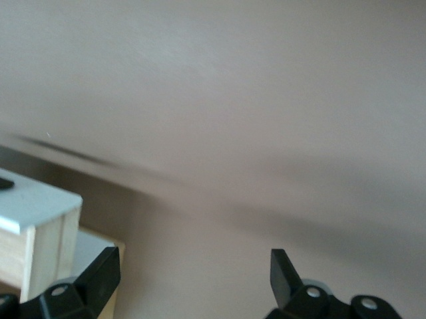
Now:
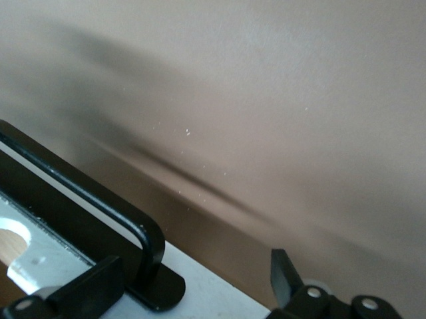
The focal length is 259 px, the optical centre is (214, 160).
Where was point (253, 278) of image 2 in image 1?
[110, 228]
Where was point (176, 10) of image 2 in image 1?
[21, 59]
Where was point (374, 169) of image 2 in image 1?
[153, 141]
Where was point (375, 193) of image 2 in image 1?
[157, 155]
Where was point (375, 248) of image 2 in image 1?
[167, 189]
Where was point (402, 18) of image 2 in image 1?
[141, 54]
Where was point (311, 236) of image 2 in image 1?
[133, 190]
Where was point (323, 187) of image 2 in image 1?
[131, 157]
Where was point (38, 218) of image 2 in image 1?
out of view
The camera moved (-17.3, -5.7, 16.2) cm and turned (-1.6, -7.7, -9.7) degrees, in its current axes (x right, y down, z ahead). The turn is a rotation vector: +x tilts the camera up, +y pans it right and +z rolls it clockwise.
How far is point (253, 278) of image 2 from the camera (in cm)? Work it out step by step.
In image 1: (110, 228)
Lens distortion: small
With the camera's turn undone = (110, 228) rotated by (1.6, 7.7, 9.7) degrees = (140, 203)
Disparity in x = 140 - 253 = -113 px
Pixels from centre = 140 - 214 = -74 px
Depth = (focal length * move right - pixels from centre * move ahead) / disparity = (259 * (-17.3) - (-74) * 16.2) / (-113) = (-4480.7 - (-1198.8)) / (-113) = -3281.9 / (-113) = 29.0 cm
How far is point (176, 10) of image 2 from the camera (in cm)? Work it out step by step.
In image 1: (21, 59)
Lens distortion: small
With the camera's turn undone = (21, 59) rotated by (1.6, 7.7, 9.7) degrees = (87, 33)
Disparity in x = 87 - 176 = -89 px
Pixels from centre = 87 - 214 = -127 px
Depth = (focal length * move right - pixels from centre * move ahead) / disparity = (259 * (-17.3) - (-127) * 16.2) / (-89) = (-4480.7 - (-2057.4)) / (-89) = -2423.3 / (-89) = 27.2 cm
